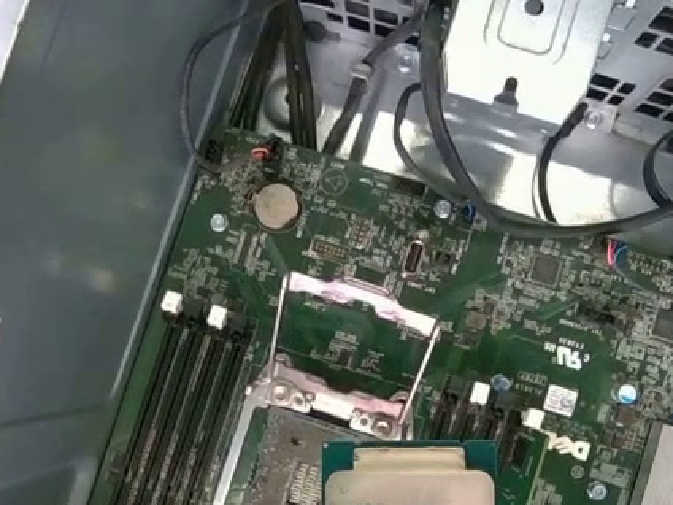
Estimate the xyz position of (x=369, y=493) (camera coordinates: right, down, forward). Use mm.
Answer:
(8, 61, 155)

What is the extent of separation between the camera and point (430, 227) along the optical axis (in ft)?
0.927

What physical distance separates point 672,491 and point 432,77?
193 millimetres

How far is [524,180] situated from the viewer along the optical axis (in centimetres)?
29.4

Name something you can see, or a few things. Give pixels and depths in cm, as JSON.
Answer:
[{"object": "cover", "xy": [362, 296], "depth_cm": 28.0}, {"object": "green board", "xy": [586, 377], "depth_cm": 26.6}]

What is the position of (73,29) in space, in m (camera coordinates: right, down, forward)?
(-0.069, -0.058, 0.175)

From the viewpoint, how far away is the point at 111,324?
0.844 feet

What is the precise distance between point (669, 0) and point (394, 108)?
12.8cm

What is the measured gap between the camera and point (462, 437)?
261mm

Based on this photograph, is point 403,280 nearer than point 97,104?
No

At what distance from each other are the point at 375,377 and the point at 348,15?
0.535 ft

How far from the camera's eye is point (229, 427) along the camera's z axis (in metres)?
0.275

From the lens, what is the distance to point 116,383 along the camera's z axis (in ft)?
0.904

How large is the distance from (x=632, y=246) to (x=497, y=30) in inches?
4.92

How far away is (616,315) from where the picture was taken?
27.0 centimetres

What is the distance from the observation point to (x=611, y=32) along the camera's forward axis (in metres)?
0.236

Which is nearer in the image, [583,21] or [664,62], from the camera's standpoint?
[583,21]

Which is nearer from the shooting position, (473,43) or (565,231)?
(473,43)
